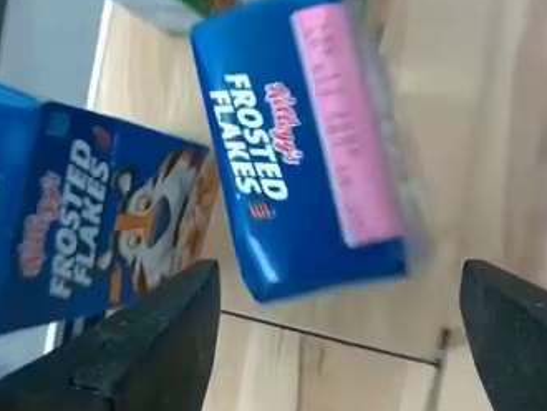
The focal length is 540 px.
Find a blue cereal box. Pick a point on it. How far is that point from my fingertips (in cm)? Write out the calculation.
Where the fingertips would meet: at (343, 282), depth ≈ 11.0 cm
Blue cereal box: at (62, 201), depth ≈ 16.9 cm
Forward = object depth - fingertip depth = 16.9 - 11.0 = 5.9 cm
Right of the fingertips ≈ -8.3 cm
Down from the fingertips ≈ -1.5 cm
Distance = √(forward² + right² + down²) = √(5.9² + (-8.3)² + (-1.5)²) = 10.3 cm
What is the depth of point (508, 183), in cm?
26.4
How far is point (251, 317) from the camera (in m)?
0.256
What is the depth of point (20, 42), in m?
1.488
